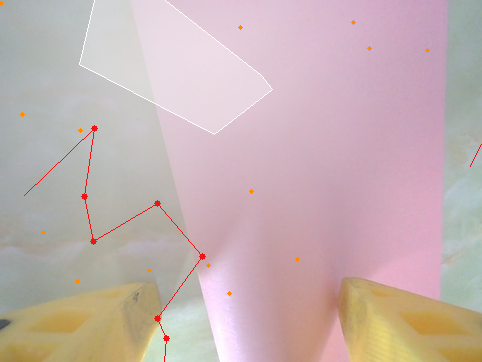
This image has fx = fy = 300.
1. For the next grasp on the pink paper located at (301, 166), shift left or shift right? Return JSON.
{"value": "right"}
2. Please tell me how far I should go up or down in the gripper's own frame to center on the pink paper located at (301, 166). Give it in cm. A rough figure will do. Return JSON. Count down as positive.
{"down_cm": -3}
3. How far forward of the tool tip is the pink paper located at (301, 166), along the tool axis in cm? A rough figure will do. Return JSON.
{"value_cm": 1}
